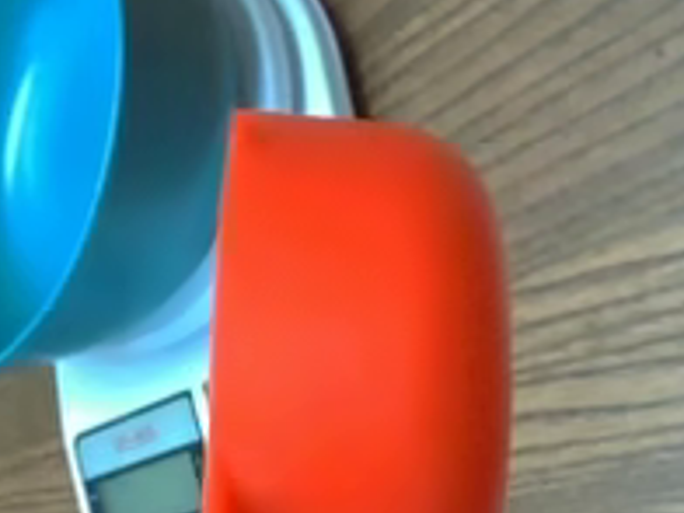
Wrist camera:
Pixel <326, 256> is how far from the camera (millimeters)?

108 millimeters.

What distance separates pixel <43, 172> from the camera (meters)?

I'd estimate 0.409 meters.

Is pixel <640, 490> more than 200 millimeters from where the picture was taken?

yes

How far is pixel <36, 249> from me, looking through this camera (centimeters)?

It's 40.4 centimeters away.

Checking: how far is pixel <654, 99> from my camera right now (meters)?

That's 0.304 meters.

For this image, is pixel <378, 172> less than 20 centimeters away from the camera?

yes

